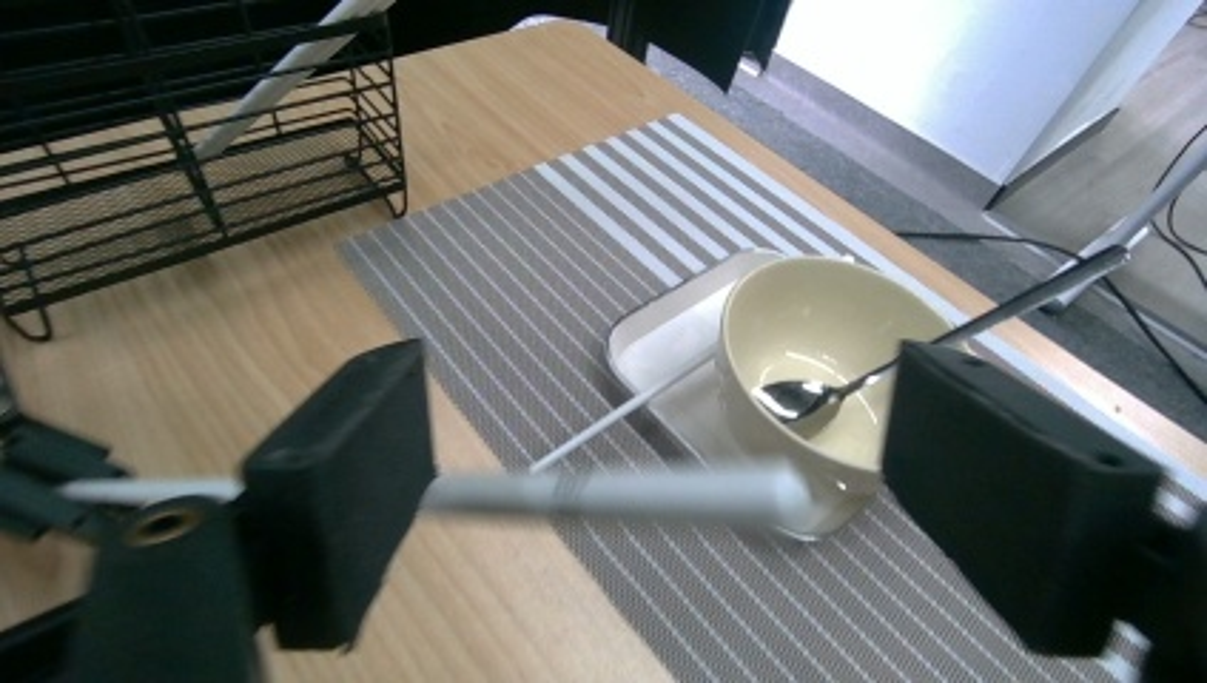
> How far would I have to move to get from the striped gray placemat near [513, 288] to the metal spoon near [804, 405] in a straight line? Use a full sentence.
The direct distance between the striped gray placemat near [513, 288] and the metal spoon near [804, 405] works out to 176 millimeters.
